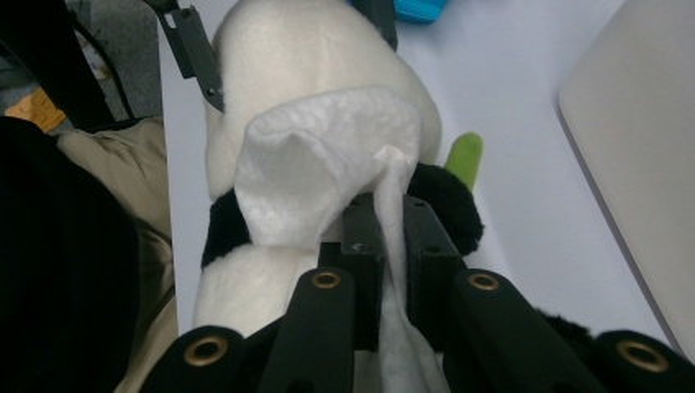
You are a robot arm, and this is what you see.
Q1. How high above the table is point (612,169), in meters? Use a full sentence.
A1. Point (612,169) is 0.027 metres above the table.

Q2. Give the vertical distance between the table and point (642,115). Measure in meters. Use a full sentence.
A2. Measured up from the table, point (642,115) is at 0.067 metres.

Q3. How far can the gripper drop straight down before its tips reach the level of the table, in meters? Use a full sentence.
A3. To bring its tips level with the table, the hand must descend 0.136 metres.

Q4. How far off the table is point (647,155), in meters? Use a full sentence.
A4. Relative to the table, the height of point (647,155) is 0.056 metres.

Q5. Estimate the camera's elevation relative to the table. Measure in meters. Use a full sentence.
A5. The camera is 0.242 metres above the table.

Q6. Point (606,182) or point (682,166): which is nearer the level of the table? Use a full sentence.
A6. The one that's lower is point (606,182).

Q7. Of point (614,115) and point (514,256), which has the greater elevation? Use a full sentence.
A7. Of point (614,115) and point (514,256), point (614,115) is higher.

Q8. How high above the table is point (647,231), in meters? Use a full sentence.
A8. Point (647,231) is 0.028 metres above the table.

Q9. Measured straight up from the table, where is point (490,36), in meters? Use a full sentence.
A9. Relative to the table, the height of point (490,36) is 0.000 metres.

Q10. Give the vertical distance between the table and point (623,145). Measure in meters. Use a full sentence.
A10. Relative to the table, the height of point (623,145) is 0.044 metres.

